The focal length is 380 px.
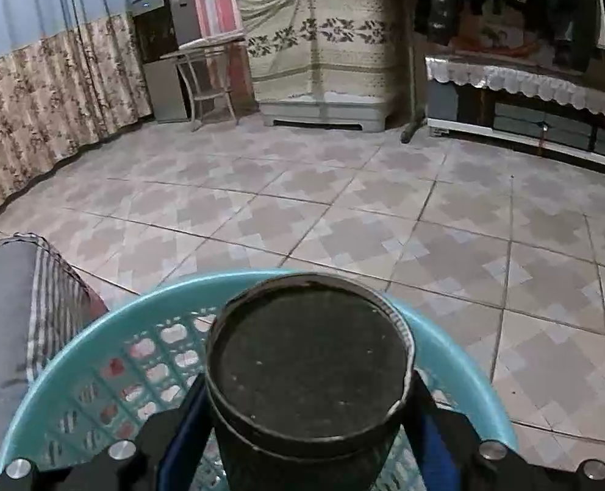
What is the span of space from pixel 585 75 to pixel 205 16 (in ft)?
8.055

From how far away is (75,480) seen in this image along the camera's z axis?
0.194ft

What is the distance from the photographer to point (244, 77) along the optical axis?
7.695 ft

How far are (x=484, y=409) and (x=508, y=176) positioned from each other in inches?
58.10

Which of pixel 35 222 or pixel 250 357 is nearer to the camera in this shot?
pixel 250 357

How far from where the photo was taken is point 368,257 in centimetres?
103.2

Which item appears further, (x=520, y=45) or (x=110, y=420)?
(x=520, y=45)

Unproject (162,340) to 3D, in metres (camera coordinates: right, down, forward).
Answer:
(-0.089, 0.059, 0.222)

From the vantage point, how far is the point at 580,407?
0.560m

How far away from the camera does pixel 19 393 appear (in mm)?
189

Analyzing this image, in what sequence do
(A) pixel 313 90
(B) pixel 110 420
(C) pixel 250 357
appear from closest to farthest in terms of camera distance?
(C) pixel 250 357 → (B) pixel 110 420 → (A) pixel 313 90

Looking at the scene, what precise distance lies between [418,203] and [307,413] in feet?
4.064

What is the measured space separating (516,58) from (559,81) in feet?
1.226

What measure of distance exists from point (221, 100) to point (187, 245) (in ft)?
5.219

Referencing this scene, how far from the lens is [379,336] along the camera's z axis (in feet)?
0.332

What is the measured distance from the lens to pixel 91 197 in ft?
5.563

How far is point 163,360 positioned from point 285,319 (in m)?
0.159

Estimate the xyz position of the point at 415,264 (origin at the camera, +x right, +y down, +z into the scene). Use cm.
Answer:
(30.6, 4.7, 98.6)

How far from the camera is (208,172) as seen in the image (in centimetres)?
166.5

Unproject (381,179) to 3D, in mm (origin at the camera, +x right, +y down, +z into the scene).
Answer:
(301, -257, 1410)

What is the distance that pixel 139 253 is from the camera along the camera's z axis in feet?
3.913

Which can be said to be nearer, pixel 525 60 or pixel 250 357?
pixel 250 357

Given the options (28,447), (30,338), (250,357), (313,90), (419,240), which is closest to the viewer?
(250,357)
